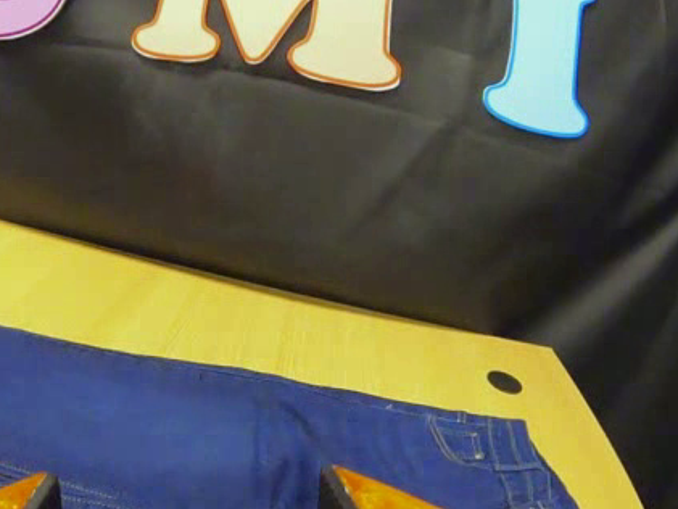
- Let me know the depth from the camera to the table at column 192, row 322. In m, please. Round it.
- Around 0.60 metres.
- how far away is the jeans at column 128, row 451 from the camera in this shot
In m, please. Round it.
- Depth: 0.36 metres.
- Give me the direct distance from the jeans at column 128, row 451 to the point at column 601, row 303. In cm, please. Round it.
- Around 80 centimetres, point to point.
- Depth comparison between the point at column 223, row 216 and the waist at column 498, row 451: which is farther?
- It would be the point at column 223, row 216.
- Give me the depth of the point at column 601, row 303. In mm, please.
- Maybe 834 millimetres.
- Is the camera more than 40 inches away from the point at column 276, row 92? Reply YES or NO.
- NO
